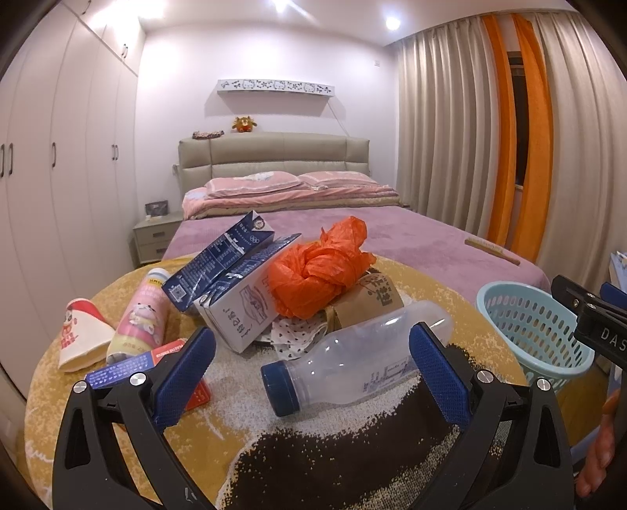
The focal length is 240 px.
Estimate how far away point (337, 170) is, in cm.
226.6
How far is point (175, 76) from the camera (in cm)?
150.7
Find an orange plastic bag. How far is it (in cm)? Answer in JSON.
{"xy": [321, 274], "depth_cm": 19.3}
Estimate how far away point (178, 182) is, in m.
1.953
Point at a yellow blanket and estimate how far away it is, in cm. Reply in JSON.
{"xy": [243, 427], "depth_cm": 13.9}
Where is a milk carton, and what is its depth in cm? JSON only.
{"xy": [234, 302], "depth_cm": 19.9}
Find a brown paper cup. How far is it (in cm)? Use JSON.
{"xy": [372, 300], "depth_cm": 21.9}
